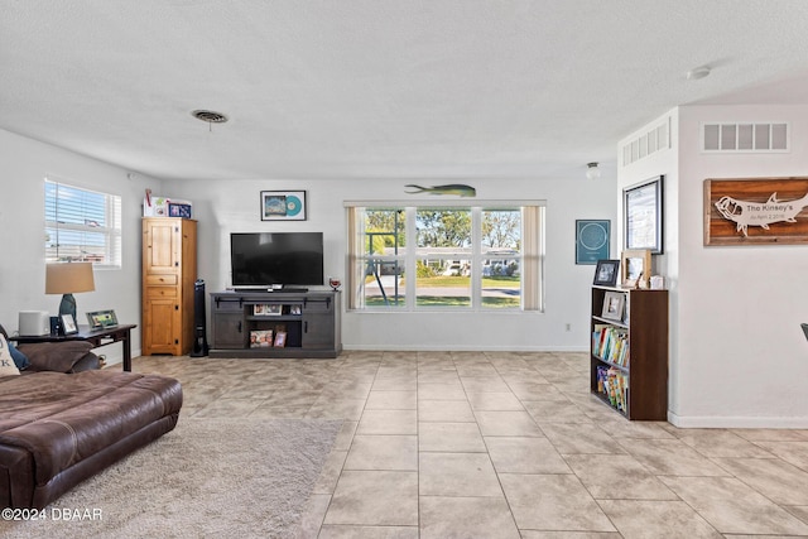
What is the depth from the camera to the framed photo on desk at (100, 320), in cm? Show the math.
Edges: (87, 321), (116, 316)
True size across the line of sight ≈ 28.6 cm
Size in pixels = √((116 − 87)² + (321 − 316)²) = 29 px
Focal length ≈ 420 px
Distance from the camera = focal length × true size / size in pixels = 420 × 28.6 / 29 = 414.2 cm
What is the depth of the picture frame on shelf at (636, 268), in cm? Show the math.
Edges: (636, 249), (636, 288)
True size across the line of sight ≈ 33.7 cm
Size in pixels = 288 − 249 = 39 px
Distance from the camera = focal length × true size / size in pixels = 420 × 33.7 / 39 = 362.9 cm
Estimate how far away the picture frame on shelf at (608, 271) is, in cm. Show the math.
Edges: (606, 259), (606, 286)
True size across the line of sight ≈ 25.8 cm
Size in pixels = 286 − 259 = 27 px
Distance from the camera = focal length × true size / size in pixels = 420 × 25.8 / 27 = 401.3 cm
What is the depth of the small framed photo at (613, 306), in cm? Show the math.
Edges: (614, 291), (614, 321)
True size across the line of sight ≈ 26.7 cm
Size in pixels = 321 − 291 = 30 px
Distance from the camera = focal length × true size / size in pixels = 420 × 26.7 / 30 = 373.8 cm
